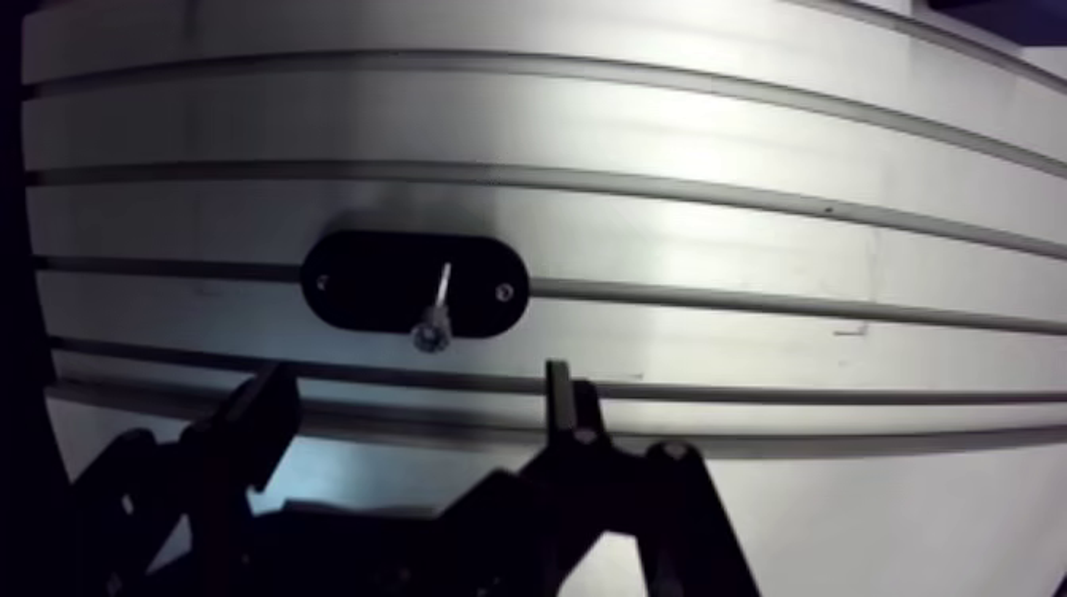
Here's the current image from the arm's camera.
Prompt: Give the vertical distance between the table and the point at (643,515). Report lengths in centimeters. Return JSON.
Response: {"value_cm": 17.0}

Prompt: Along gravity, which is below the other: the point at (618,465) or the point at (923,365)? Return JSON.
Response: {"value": "point at (923,365)"}

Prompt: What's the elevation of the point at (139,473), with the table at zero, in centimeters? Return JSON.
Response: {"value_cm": 17.1}

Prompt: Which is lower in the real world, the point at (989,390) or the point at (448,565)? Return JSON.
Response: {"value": "point at (989,390)"}

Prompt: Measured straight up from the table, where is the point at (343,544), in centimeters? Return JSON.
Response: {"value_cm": 19.0}

